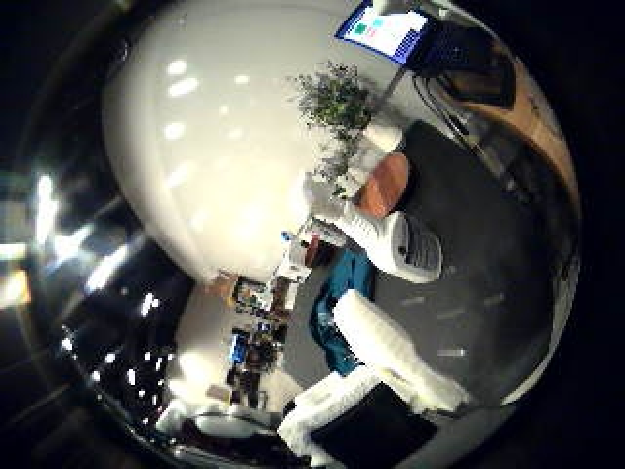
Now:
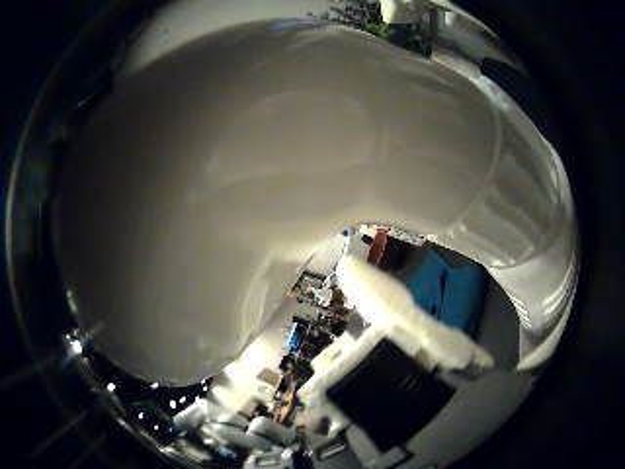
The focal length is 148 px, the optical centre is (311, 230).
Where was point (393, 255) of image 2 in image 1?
[323, 255]
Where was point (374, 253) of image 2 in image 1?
[308, 256]
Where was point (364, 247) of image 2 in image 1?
[301, 251]
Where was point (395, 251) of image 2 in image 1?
[325, 252]
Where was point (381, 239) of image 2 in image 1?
[315, 243]
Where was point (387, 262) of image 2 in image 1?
[319, 260]
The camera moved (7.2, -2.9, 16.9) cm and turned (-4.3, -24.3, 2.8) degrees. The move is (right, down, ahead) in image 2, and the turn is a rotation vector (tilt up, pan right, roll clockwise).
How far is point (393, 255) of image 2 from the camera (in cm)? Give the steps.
Match in image 1: (323, 255)
Lens distortion: too large to triangulate
Depth ≈ 48.0 cm
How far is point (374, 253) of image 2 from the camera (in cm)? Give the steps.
Match in image 1: (308, 256)
Lens distortion: small
Corrected for the turn = (308, 256) rotated by (4.3, 24.3, -2.8) degrees = (375, 245)
Parallax in y = 245 - 253 = -8 px, too small to triangulate
Depth ≈ 58.6 cm
